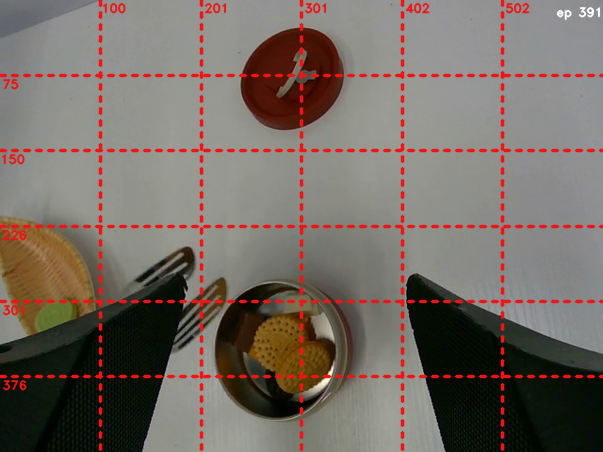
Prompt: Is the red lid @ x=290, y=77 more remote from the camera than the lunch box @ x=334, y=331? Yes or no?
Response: yes

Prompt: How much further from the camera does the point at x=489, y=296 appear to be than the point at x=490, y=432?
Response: The point at x=489, y=296 is farther by 0.22 m.

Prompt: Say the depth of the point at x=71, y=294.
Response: Approximately 0.44 m.

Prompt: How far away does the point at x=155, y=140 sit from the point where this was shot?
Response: It's 0.46 m away.

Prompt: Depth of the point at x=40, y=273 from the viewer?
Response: The camera is 0.46 m from the point at x=40, y=273.

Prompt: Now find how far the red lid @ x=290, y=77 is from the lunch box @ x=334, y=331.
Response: ~0.25 m

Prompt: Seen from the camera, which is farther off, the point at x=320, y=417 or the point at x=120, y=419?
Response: The point at x=320, y=417 is the farther one.

